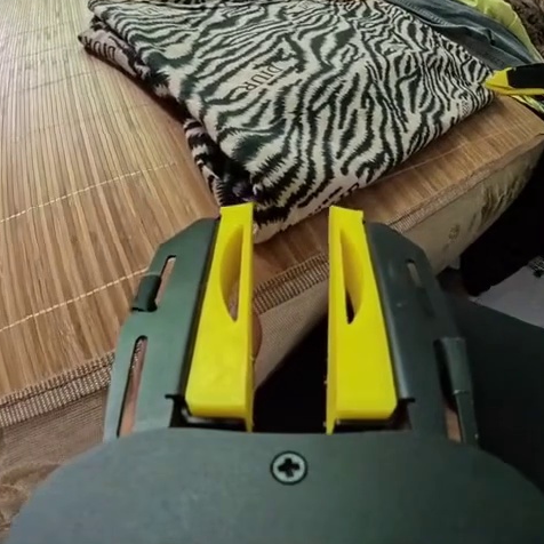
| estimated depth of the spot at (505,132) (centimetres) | 41.1 |
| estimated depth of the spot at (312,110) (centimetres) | 27.6 |
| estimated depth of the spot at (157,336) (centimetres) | 7.9 |
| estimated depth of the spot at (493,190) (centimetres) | 37.8 |
